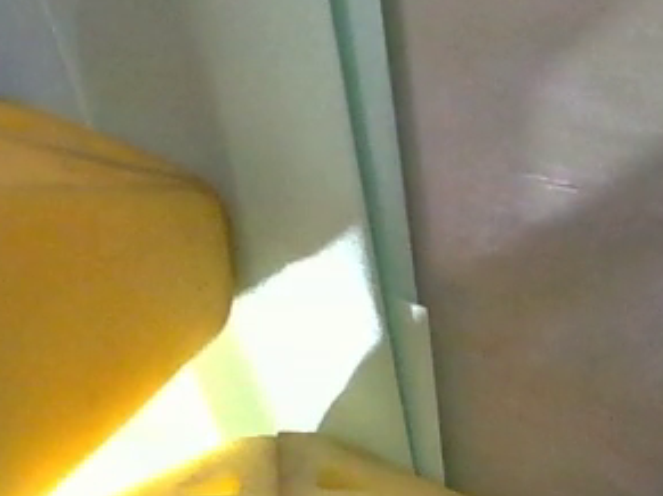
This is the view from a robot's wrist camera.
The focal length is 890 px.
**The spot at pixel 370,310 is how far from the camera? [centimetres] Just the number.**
8.4

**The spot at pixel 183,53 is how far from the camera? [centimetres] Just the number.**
9.0

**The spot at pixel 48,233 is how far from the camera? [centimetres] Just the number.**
7.3

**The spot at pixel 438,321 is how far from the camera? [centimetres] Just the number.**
7.9

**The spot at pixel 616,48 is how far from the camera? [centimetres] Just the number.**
6.1

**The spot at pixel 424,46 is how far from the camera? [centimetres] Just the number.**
7.1

